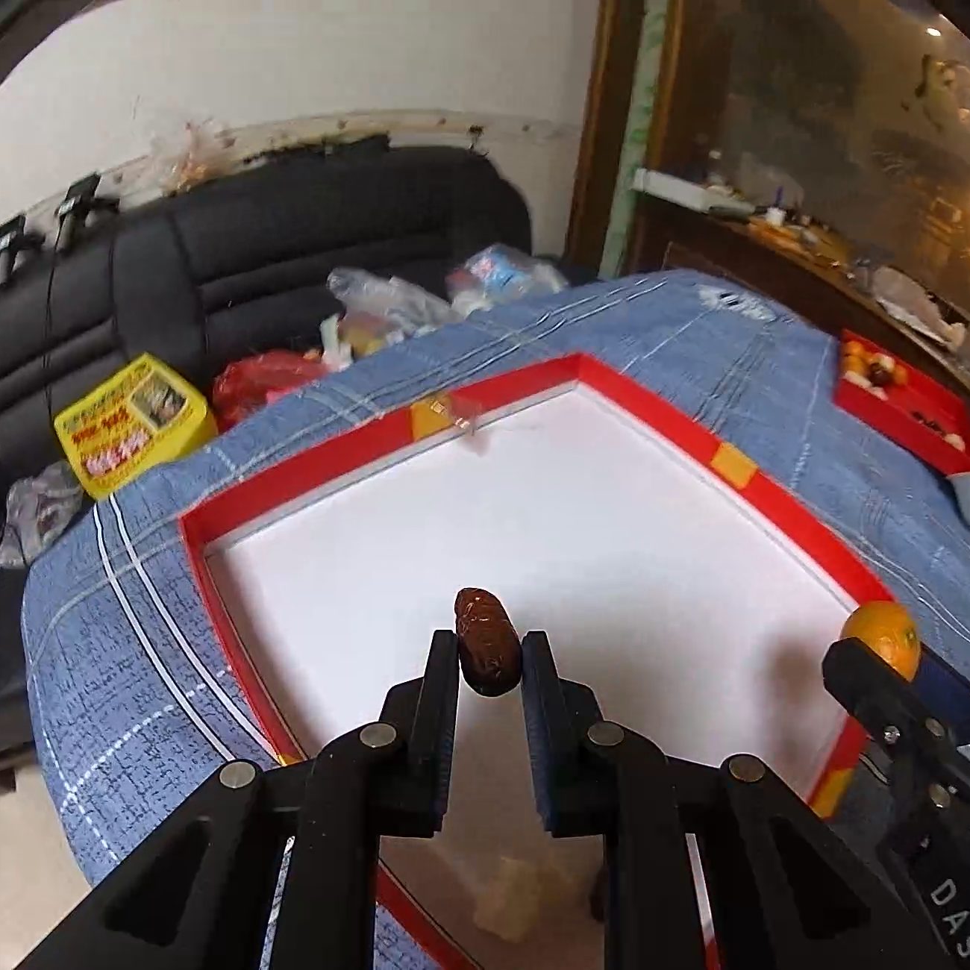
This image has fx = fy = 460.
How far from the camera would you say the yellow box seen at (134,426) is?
~55.9 cm
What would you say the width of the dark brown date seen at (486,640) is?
~1.6 cm
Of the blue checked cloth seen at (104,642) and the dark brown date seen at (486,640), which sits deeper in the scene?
the blue checked cloth
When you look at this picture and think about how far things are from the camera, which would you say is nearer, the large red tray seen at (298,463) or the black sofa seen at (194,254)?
the large red tray
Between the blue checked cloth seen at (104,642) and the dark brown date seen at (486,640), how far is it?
~16.4 cm
